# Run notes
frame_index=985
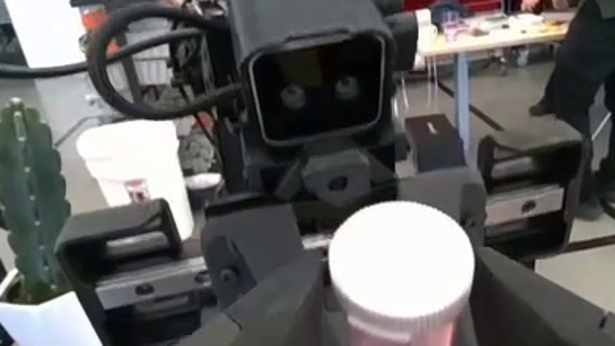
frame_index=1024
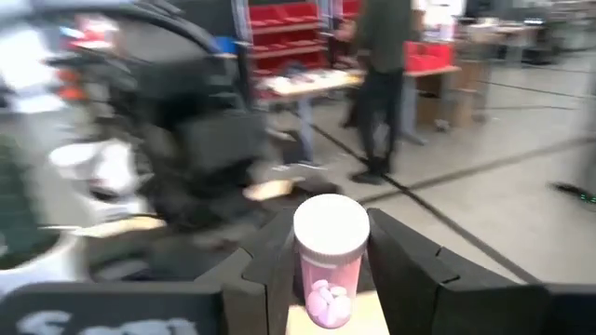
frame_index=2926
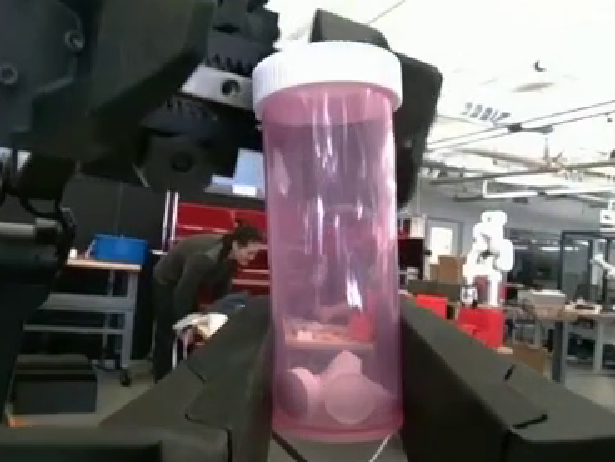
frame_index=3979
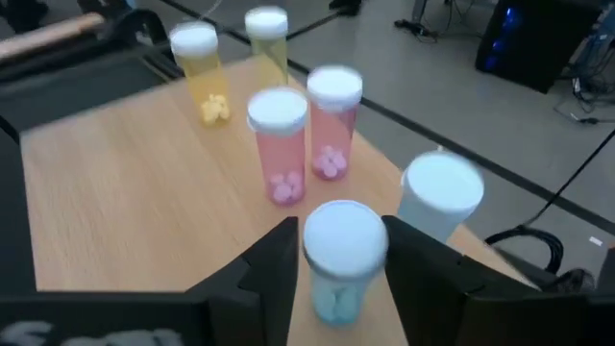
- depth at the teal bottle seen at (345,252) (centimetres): 9.2
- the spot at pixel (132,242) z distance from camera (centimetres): 16.2
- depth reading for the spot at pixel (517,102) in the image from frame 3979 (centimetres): 182.9
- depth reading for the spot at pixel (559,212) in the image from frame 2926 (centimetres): 547.0
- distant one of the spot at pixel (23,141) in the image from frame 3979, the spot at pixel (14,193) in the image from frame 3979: spot at pixel (14,193) in the image from frame 3979
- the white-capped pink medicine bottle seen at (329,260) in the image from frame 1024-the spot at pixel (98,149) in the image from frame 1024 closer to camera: white-capped pink medicine bottle seen at (329,260) in the image from frame 1024
